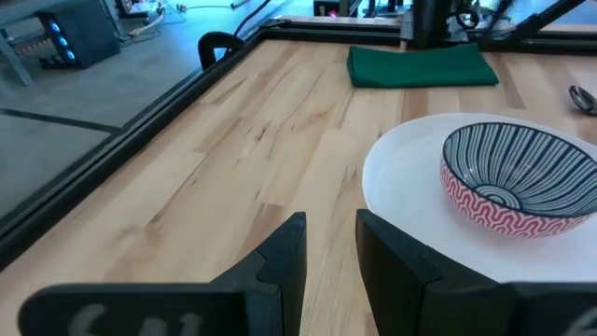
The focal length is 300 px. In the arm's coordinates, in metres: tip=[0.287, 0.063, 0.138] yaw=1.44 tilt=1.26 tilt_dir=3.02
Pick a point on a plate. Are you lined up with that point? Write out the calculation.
Plate: pixel (405, 194)
Spot straight below the gripper: below the image
Offset right in the image ~ 0.091 m
Offset up in the image ~ 0.156 m
Image right, in the arm's axes = (cos(yaw), sin(yaw)) = (cos(1.44), sin(1.44)) = (0.130, 0.991)
Image up, in the arm's axes = (-sin(yaw), cos(yaw)) = (-0.991, 0.130)
Move = offset right * image right + offset up * image up = 0.091 * (0.130, 0.991) + 0.156 * (-0.991, 0.130) = (-0.143, 0.110) m
Target = tip + move = (0.287, 0.063) + (-0.143, 0.110) = (0.144, 0.173) m
Distance to move = sqrt((-0.143)**2 + 0.110**2) = 0.180 m
Lined up (within 0.02 m)? 0.180 >= 0.02, so no
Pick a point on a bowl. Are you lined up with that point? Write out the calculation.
Bowl: pixel (519, 175)
Spot straight below the gripper: below the image
Offset right in the image ~ 0.200 m
Offset up in the image ~ 0.156 m
Image right, in the arm's axes = (cos(yaw), sin(yaw)) = (cos(1.44), sin(1.44)) = (0.130, 0.991)
Image up, in the arm's axes = (-sin(yaw), cos(yaw)) = (-0.991, 0.130)
Move = offset right * image right + offset up * image up = 0.200 * (0.130, 0.991) + 0.156 * (-0.991, 0.130) = (-0.129, 0.218) m
Target = tip + move = (0.287, 0.063) + (-0.129, 0.218) = (0.158, 0.281) m
Distance to move = sqrt((-0.129)**2 + 0.218**2) = 0.253 m
Lined up (within 0.02 m)? 0.253 >= 0.02, so no
